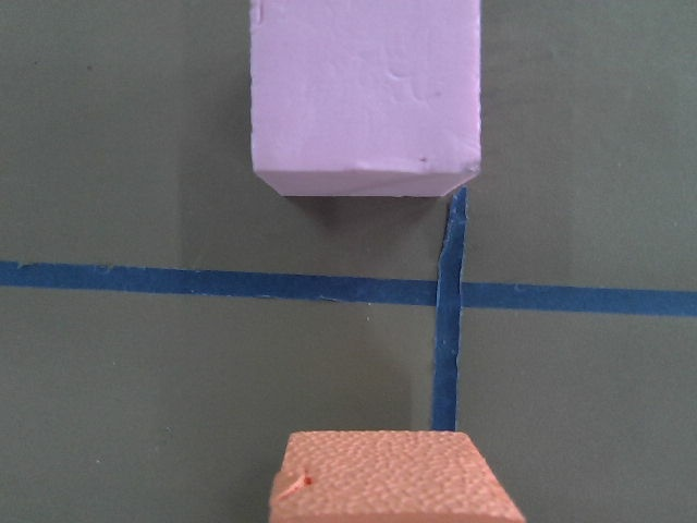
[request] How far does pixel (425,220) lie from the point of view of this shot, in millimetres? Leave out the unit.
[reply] 197
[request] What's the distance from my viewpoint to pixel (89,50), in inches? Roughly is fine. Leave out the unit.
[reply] 8
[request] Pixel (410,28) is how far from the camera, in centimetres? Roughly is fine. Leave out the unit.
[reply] 14
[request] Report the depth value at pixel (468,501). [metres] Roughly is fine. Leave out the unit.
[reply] 0.11
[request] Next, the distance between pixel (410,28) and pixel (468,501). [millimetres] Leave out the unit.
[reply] 119
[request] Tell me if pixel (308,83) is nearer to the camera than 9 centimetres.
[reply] No.
